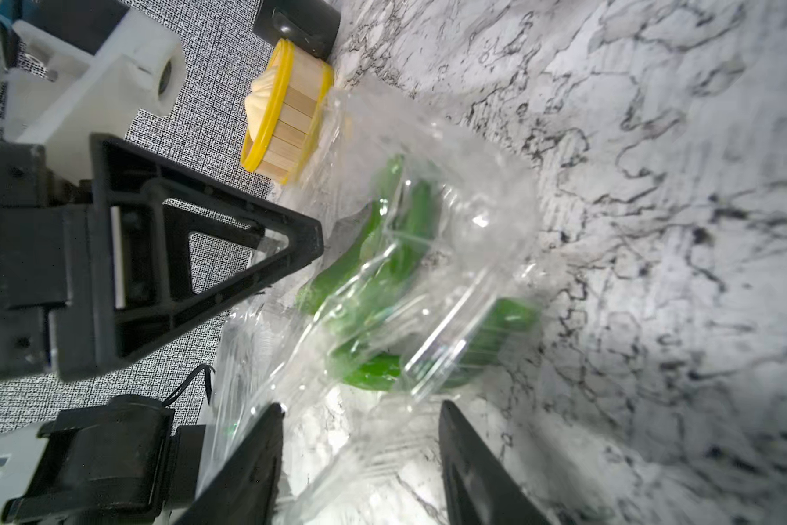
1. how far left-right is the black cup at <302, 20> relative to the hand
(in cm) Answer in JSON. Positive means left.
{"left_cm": 7.7}
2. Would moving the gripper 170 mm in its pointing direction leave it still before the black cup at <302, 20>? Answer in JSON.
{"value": true}
